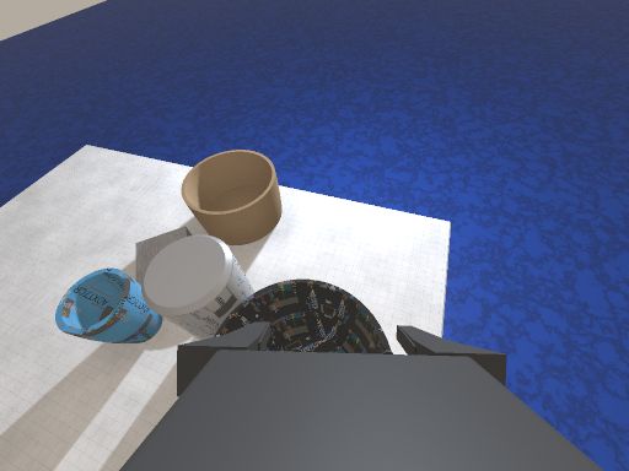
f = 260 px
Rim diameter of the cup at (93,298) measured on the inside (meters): 0.051 metres
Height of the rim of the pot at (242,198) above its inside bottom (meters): 0.060 metres
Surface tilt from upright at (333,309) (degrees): 4°
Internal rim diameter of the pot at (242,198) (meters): 0.109 metres
